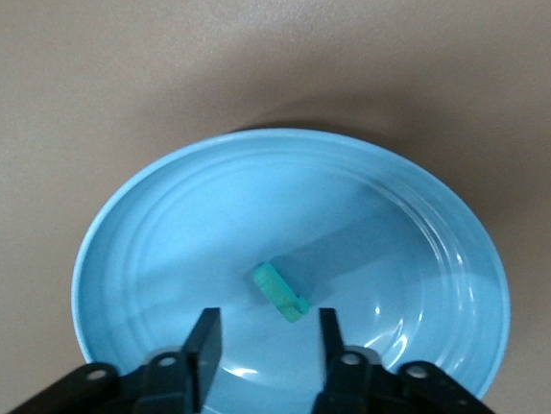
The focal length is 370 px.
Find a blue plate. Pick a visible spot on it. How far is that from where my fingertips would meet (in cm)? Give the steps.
Where the fingertips would meet: pixel (268, 328), depth ≈ 16.4 cm
Blue plate: pixel (174, 222), depth ≈ 17.4 cm
Forward = object depth − fingertip depth = 17.4 − 16.4 = 1.0 cm
Right of the fingertips ≈ -4.5 cm
Down from the fingertips ≈ -4.6 cm
Total distance = √(forward² + right² + down²) = √(1.0² + (-4.5)² + (-4.6)²) = 6.5 cm
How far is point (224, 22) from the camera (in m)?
0.149
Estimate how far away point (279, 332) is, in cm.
19.7
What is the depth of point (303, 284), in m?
0.186
